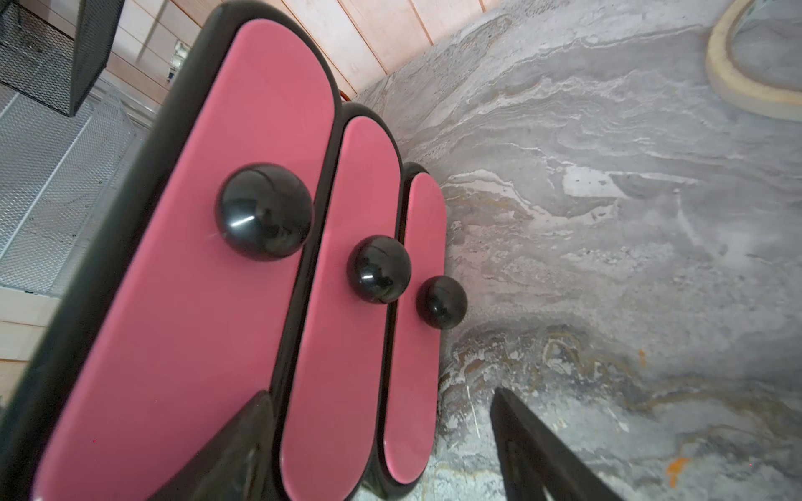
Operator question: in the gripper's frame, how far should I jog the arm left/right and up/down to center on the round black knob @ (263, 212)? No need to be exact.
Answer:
0.04m to the left and 0.06m up.
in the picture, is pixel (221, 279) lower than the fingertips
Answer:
No.
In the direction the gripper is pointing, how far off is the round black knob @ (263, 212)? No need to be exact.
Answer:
0.02m.
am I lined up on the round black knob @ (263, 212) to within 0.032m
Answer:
No.
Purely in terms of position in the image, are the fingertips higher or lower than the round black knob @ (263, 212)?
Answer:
Lower.
